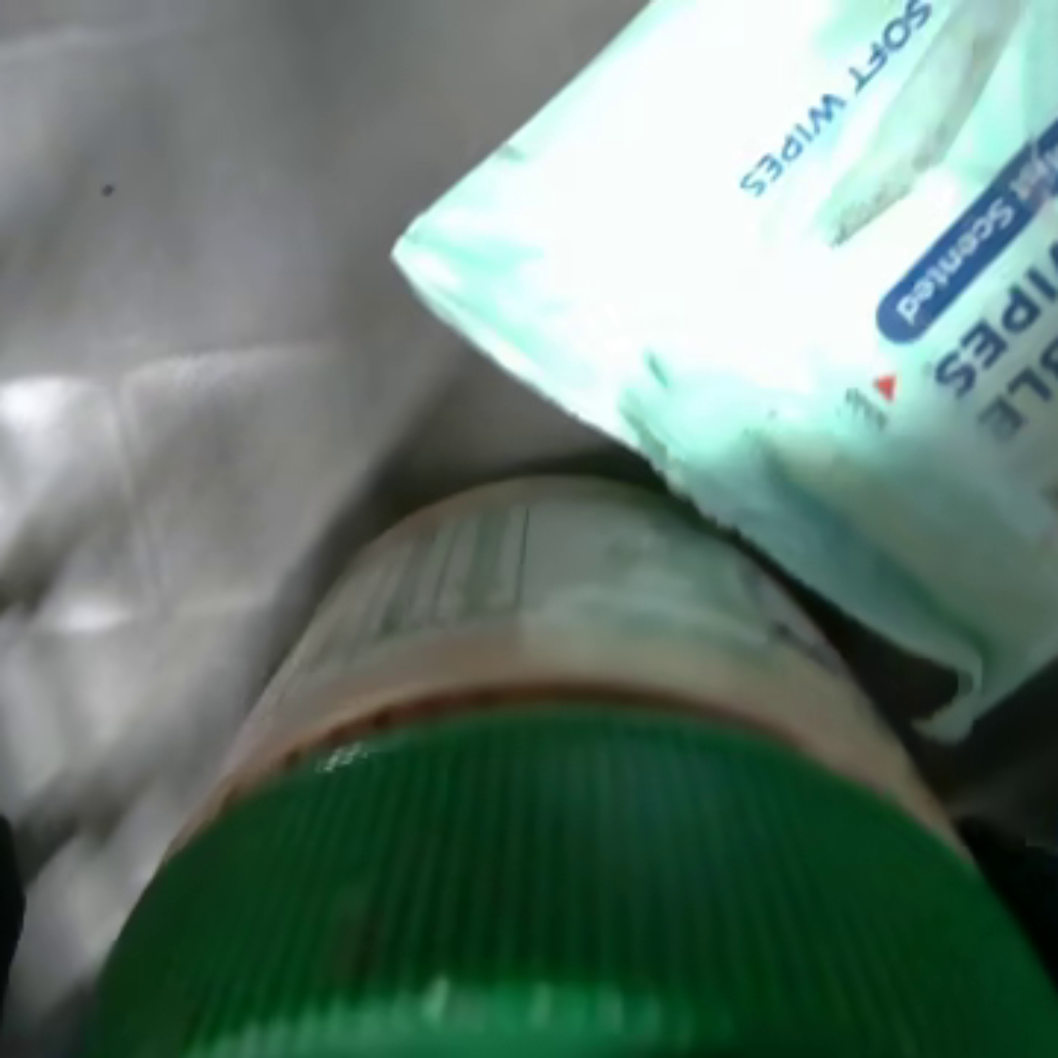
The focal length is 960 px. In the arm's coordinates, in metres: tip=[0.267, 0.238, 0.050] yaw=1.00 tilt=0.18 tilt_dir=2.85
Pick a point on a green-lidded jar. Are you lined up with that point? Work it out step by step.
Green-lidded jar: pixel (548, 853)
Spot straight below the gripper: (474, 716)
Offset right in the picture: about 0.007 m
Offset up in the picture: about 0.028 m (measured parallel to the ground, though from here the point appears below the landing spot)
Picture right, in the arm's axes = (cos(yaw), sin(yaw)) = (cos(1.00), sin(1.00)) = (0.540, 0.841)
Picture up, in the arm's axes = (-sin(yaw), cos(yaw)) = (-0.841, 0.540)
Move = offset right * picture right + offset up * picture up = 0.007 * (0.540, 0.841) + 0.028 * (-0.841, 0.540) = (-0.020, 0.021) m
Target = tip + move = (0.267, 0.238) + (-0.020, 0.021) = (0.247, 0.259) m
Length of the move = sqrt((-0.020)^2 + 0.021^2) = 0.029 m
Lined up (within 0.02 m)? 0.029 >= 0.02, so no
